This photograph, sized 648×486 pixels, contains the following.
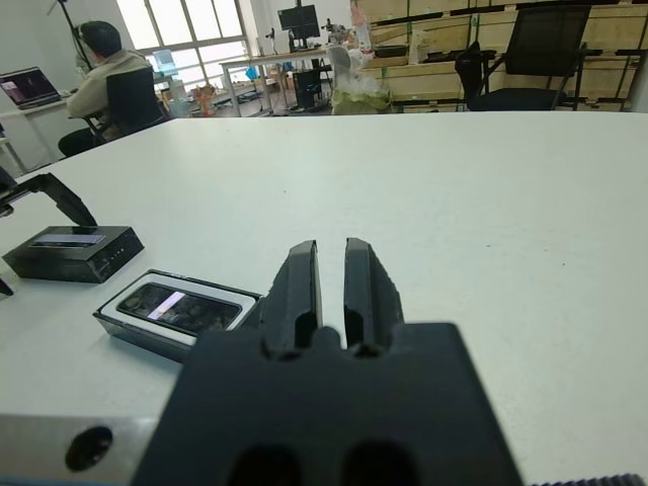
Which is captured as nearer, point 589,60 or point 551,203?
point 551,203

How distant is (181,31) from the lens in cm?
372.7

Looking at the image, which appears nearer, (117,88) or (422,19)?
(117,88)

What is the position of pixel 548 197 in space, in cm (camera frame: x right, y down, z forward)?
(20.4, -5.9, 28.6)

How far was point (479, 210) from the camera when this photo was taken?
0.929ft

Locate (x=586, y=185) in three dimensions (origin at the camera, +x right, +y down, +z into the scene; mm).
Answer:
(251, -74, 296)

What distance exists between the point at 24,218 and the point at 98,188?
0.338 feet

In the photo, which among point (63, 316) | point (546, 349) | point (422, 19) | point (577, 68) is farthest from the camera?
point (422, 19)

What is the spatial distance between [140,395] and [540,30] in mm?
2667

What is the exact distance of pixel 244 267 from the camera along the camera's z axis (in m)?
0.253

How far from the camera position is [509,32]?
2.094m

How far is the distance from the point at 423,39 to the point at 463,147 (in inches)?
109.87

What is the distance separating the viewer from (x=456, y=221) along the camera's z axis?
27.2 cm

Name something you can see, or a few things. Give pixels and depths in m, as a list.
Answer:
- black office chair [527,51]: 1.923 m
- person [102,62]: 1.843 m
- box [178,309]: 0.192 m

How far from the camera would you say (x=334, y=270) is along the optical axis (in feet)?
0.776

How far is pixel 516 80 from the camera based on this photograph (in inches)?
82.74

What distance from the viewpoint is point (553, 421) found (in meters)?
0.133

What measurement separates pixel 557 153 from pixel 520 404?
35.6cm
